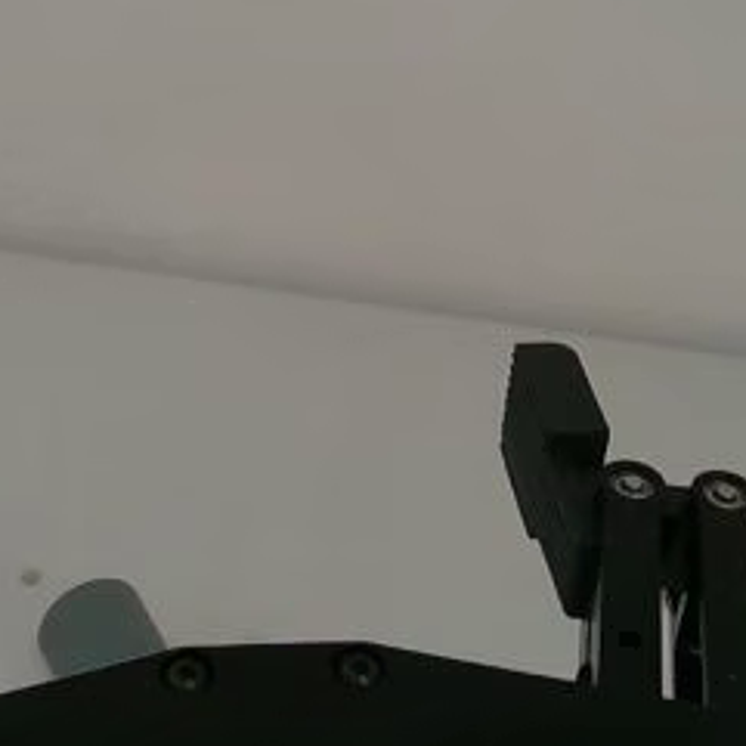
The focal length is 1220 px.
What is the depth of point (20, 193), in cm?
49.9
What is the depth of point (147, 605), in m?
0.35
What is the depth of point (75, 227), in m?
0.50
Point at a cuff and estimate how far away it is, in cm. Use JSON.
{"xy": [97, 620], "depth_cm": 33.0}
